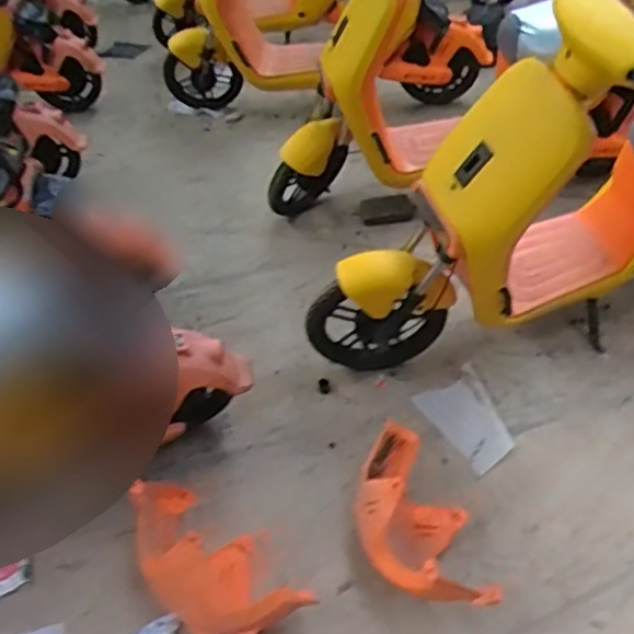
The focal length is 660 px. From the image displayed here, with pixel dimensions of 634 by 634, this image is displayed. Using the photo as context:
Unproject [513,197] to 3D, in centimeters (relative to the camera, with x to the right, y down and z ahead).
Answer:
(40.6, -24.7, 137.0)

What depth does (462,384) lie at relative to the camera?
180.3 centimetres

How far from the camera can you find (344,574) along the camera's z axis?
4.743 feet

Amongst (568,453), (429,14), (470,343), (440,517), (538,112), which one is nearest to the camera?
(538,112)

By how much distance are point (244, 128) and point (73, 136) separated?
2.621 ft

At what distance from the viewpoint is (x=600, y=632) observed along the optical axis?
52.31 inches

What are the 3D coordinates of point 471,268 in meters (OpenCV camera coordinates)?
(0.341, -0.106, 1.459)

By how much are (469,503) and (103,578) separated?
0.850 meters

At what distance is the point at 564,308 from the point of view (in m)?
1.917

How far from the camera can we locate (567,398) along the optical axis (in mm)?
1782

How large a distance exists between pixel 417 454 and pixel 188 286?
864mm

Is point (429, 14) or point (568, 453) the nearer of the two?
point (568, 453)

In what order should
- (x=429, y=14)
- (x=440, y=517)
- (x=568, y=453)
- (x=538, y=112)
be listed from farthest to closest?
(x=429, y=14) → (x=568, y=453) → (x=440, y=517) → (x=538, y=112)

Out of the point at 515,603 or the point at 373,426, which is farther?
the point at 373,426

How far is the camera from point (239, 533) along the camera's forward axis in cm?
150.9

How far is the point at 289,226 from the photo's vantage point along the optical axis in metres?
2.260

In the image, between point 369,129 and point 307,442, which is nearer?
point 307,442

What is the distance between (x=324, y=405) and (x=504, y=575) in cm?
61.9

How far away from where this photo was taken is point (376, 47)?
75.10 inches

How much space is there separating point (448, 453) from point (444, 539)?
253mm

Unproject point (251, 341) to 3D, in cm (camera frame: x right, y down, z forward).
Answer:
(-19.0, 7.0, 190.5)

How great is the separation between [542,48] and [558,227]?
589 mm

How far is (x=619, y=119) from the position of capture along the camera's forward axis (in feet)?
7.315
